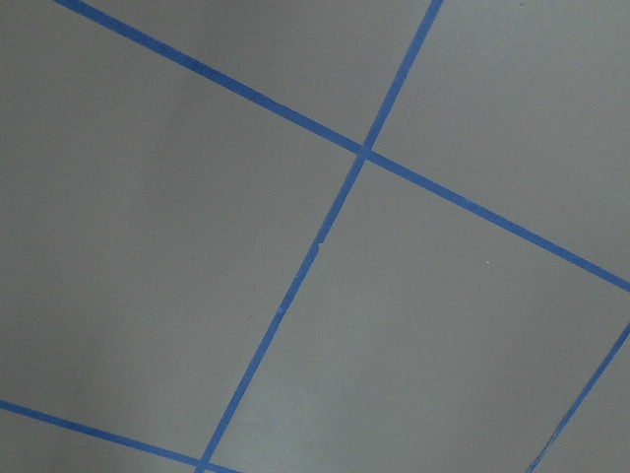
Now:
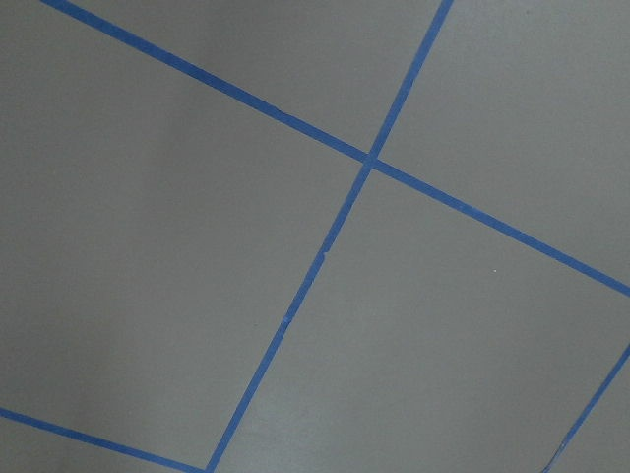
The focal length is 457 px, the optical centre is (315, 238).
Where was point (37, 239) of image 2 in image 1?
[31, 231]
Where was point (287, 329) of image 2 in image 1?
[282, 320]
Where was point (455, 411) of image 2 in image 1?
[448, 401]
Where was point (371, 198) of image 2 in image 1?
[365, 190]
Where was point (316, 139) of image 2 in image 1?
[310, 130]
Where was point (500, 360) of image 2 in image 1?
[493, 350]
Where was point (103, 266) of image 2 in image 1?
[98, 257]
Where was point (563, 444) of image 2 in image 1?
[555, 434]
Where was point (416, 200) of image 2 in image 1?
[410, 192]
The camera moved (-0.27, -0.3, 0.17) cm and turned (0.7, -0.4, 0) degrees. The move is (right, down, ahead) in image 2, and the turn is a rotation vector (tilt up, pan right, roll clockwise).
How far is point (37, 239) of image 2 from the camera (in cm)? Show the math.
Same point in image 1: (31, 231)
Lens distortion: small
With the camera's turn undone = (31, 231) rotated by (-0.7, 0.4, 0) degrees = (35, 237)
Disparity in x = 35 - 37 = -2 px, too small to triangulate
Estimated depth ≈ 42.7 cm
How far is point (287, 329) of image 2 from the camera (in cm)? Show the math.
Same point in image 1: (282, 320)
Lens distortion: small
With the camera's turn undone = (282, 320) rotated by (-0.7, 0.4, 0) degrees = (285, 326)
Disparity in y = 326 - 329 = -3 px, too small to triangulate
Estimated depth ≈ 48.3 cm
